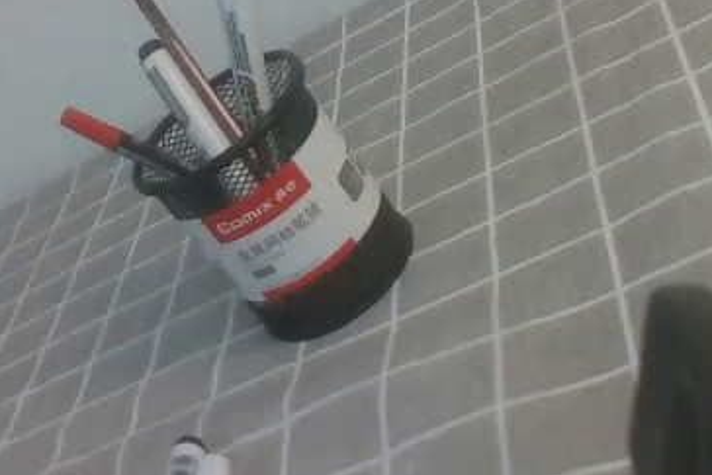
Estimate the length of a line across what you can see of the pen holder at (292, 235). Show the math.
True size ≈ 7.6 cm
Edges: (208, 252), (350, 157)
Size in the image = √((350 - 208)² + (252 - 157)²) = 171 px
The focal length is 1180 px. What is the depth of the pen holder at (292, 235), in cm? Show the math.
Depth = focal length · true size / size in the image = 1180 · 7.6 / 171 = 52.4 cm
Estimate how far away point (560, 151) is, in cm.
53.0
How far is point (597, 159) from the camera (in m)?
0.509
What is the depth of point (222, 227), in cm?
50.6
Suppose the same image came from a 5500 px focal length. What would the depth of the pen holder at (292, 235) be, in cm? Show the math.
Depth = focal length · true size / size in the image = 5500 · 7.6 / 171 = 244.4 cm
